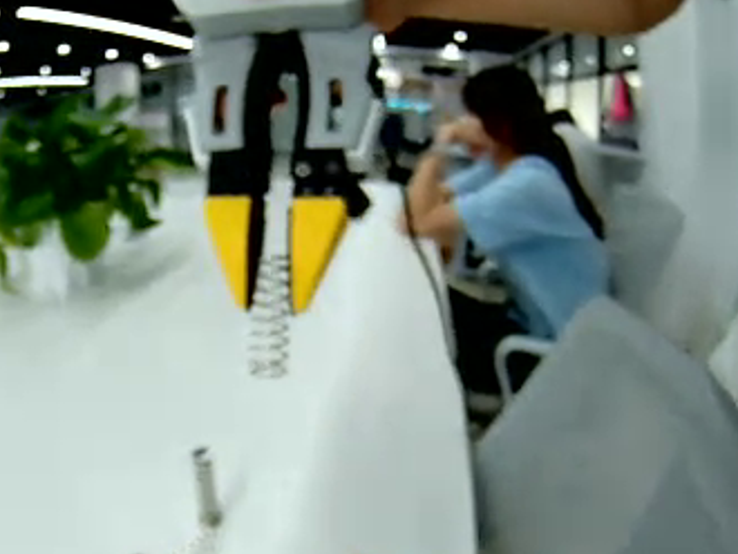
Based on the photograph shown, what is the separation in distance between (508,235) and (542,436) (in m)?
0.697

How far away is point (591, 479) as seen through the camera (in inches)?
9.88

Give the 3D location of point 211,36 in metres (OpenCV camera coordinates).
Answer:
(-0.066, -0.115, 0.194)

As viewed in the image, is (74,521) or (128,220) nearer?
(74,521)

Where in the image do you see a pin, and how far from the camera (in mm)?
(204, 485), 252 mm

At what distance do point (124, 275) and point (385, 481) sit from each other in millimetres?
577

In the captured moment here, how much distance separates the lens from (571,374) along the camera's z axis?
0.308 meters

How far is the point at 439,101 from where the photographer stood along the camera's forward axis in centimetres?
556.1

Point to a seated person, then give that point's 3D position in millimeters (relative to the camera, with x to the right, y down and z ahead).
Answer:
[515, 211], at (305, -140, 946)

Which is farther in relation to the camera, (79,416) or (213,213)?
(79,416)

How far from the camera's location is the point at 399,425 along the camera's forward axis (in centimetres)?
38.9

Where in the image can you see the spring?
[273, 318]

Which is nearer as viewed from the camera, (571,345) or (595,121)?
(571,345)

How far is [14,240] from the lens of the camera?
1.802ft

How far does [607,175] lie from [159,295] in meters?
1.905

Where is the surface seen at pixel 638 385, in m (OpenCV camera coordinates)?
(0.169, 0.057, 0.253)

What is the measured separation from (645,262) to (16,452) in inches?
47.58

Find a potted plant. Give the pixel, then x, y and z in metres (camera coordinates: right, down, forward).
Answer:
[57, 179], at (-0.402, -0.146, 0.526)

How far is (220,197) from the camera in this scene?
0.191m

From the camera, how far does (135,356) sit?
0.458 metres

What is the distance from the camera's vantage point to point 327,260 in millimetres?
192
